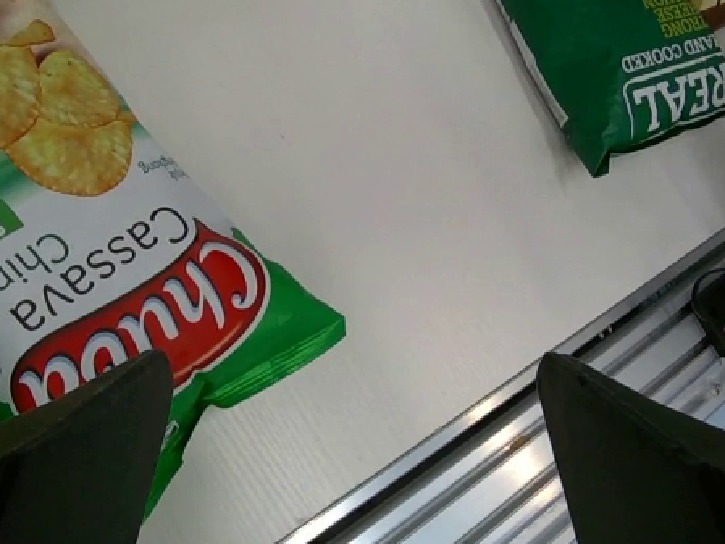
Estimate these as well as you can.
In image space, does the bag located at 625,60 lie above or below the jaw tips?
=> above
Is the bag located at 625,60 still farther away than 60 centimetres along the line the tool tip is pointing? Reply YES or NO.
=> NO
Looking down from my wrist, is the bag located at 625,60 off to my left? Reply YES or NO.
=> NO
